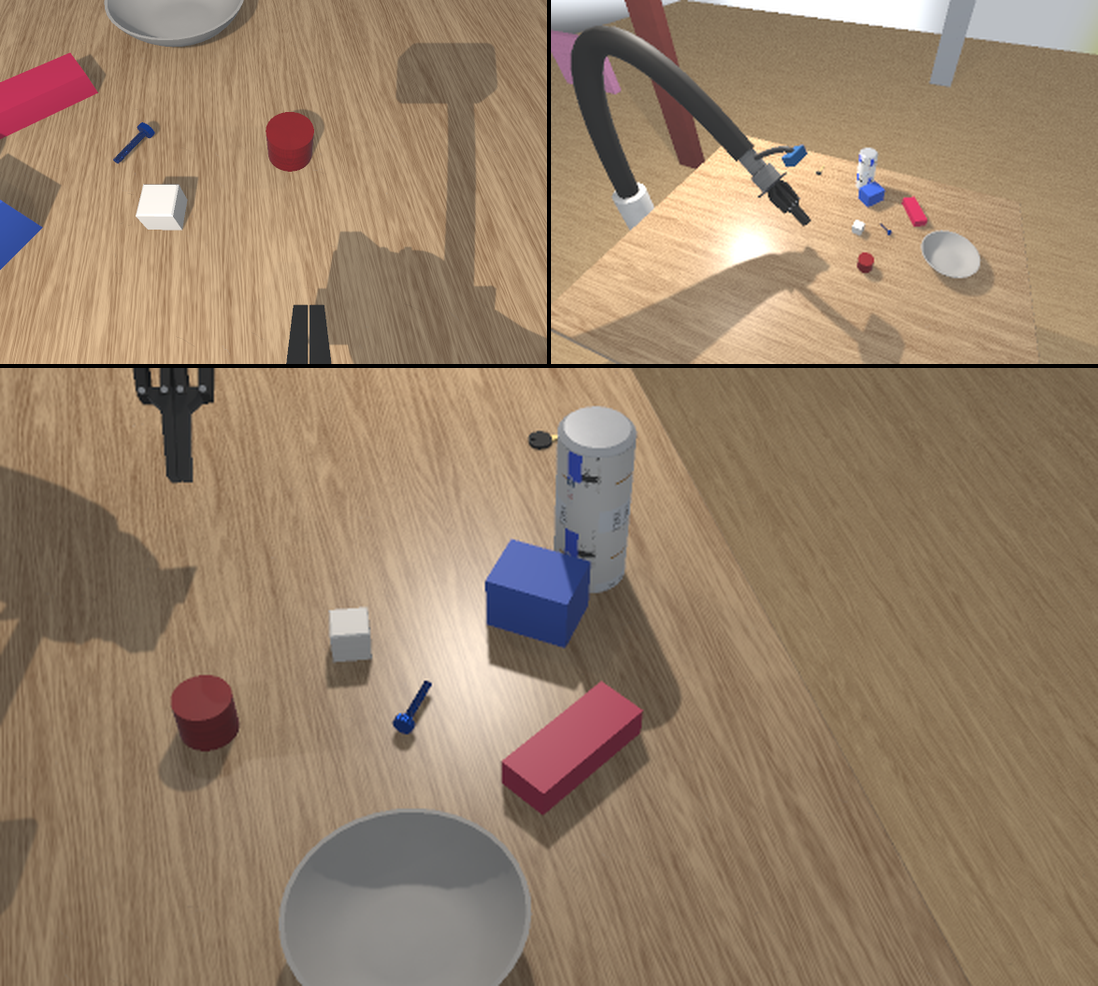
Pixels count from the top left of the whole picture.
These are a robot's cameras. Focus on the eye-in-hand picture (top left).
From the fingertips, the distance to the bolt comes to 23.0 cm.
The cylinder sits 15.6 cm from the gripper's fingertips.
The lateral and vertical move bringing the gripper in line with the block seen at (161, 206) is 10.6 cm to the left and 1.4 cm up.
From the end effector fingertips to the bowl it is 39.1 cm.
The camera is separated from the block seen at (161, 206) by 25.8 cm.
